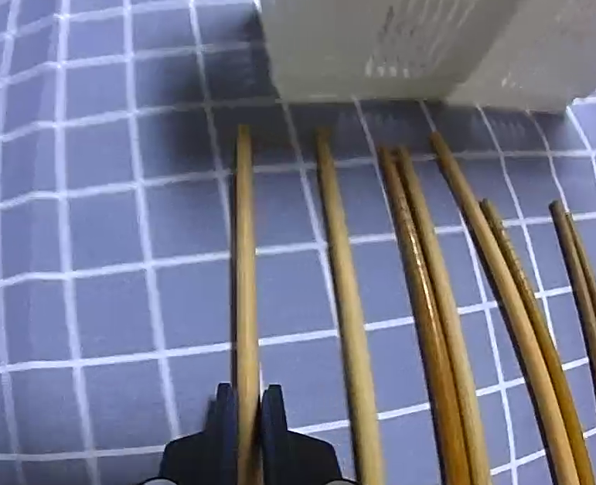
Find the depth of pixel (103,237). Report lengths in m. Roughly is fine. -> 0.14 meters
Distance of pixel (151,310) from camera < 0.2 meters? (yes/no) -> Yes
